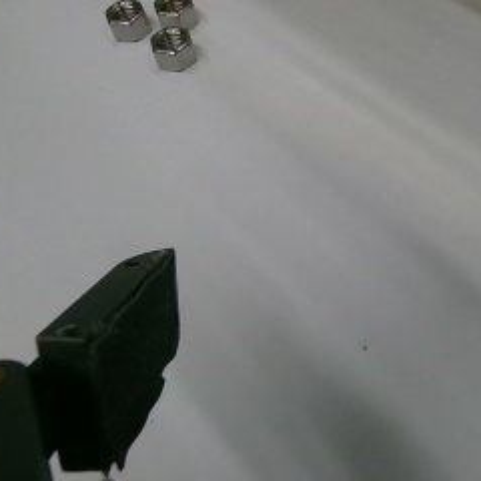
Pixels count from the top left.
To pick up the nut seen at (173,47), how wide is it across? Answer in centimeters. Tell me briefly.
2.0 centimeters
Please report the distance between the lens and the nut seen at (173,47). Answer in centimeters. Tell me briefly.
I'd estimate 22.8 centimeters.
